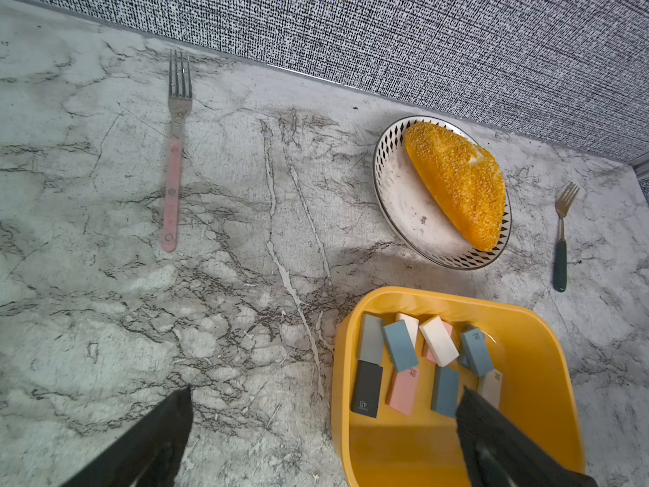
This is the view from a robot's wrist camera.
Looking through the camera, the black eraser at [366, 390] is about 10 inches away.
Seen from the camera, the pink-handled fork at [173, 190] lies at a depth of 11 inches.
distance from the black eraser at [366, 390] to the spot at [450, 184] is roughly 9 inches
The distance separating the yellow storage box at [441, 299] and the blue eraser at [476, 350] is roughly 4 inches.
